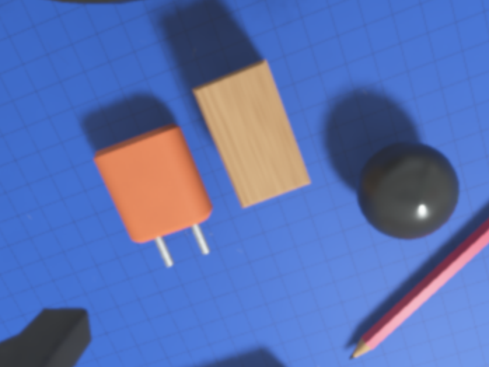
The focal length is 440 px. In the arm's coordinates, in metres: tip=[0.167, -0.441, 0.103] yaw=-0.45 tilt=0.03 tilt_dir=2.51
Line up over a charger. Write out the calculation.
Charger: pixel (156, 187)
Going straight down, the gripper lands at: (292, 197)
Offset right in the image ≈ -0.060 m
Offset up in the image ≈ 0.010 m
Image right, in the arm's axes = (cos(yaw), sin(yaw)) = (cos(-0.45), sin(-0.45)) = (0.900, -0.435)
Image up, in the arm's axes = (-sin(yaw), cos(yaw)) = (0.435, 0.900)
Move = offset right × image right + offset up × image up = -0.060 × (0.900, -0.435) + 0.010 × (0.435, 0.900) = (-0.050, 0.035) m
Target = tip + move = (0.167, -0.441) + (-0.050, 0.035) = (0.117, -0.406) m
Length of the move = √((-0.050)² + 0.035²) = 0.061 m
Already lined up (within 0.02 m)? 0.061 ≥ 0.02, so no
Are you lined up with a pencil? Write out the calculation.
Pencil: pixel (443, 272)
Going straight down, the gripper lands at: (292, 197)
Offset right in the image ≈ 0.074 m
Offset up in the image ≈ -0.036 m
Image right, in the arm's axes = (cos(yaw), sin(yaw)) = (cos(-0.45), sin(-0.45)) = (0.900, -0.435)
Image up, in the arm's axes = (-sin(yaw), cos(yaw)) = (0.435, 0.900)
Move = offset right × image right + offset up × image up = 0.074 × (0.900, -0.435) + (-0.036) × (0.435, 0.900) = (0.051, -0.065) m
Target = tip + move = (0.167, -0.441) + (0.051, -0.065) = (0.218, -0.506) m
Length of the move = √(0.051² + (-0.065)²) = 0.083 m
Lined up (within 0.02 m)? 0.083 ≥ 0.02, so no
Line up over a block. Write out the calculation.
Block: pixel (252, 133)
Going straight down, the gripper lands at: (292, 197)
Offset right in the image ≈ -0.017 m
Offset up in the image ≈ 0.034 m
Image right, in the arm's axes = (cos(yaw), sin(yaw)) = (cos(-0.45), sin(-0.45)) = (0.900, -0.435)
Image up, in the arm's axes = (-sin(yaw), cos(yaw)) = (0.435, 0.900)
Move = offset right × image right + offset up × image up = -0.017 × (0.900, -0.435) + 0.034 × (0.435, 0.900) = (-0.001, 0.038) m
Target = tip + move = (0.167, -0.441) + (-0.001, 0.038) = (0.166, -0.403) m
Length of the move = √((-0.001)² + 0.038²) = 0.038 m
Already lined up (within 0.02 m)? 0.038 ≥ 0.02, so no
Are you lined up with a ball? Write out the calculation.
Ball: pixel (408, 191)
Going straight down, the gripper lands at: (292, 197)
Offset right in the image ≈ 0.043 m
Offset up in the image ≈ 0.012 m
Image right, in the arm's axes = (cos(yaw), sin(yaw)) = (cos(-0.45), sin(-0.45)) = (0.900, -0.435)
Image up, in the arm's axes = (-sin(yaw), cos(yaw)) = (0.435, 0.900)
Move = offset right × image right + offset up × image up = 0.043 × (0.900, -0.435) + 0.012 × (0.435, 0.900) = (0.044, -0.008) m
Target = tip + move = (0.167, -0.441) + (0.044, -0.008) = (0.211, -0.449) m
Length of the move = √(0.044² + (-0.008)²) = 0.045 m
Lined up (within 0.02 m)? 0.045 ≥ 0.02, so no
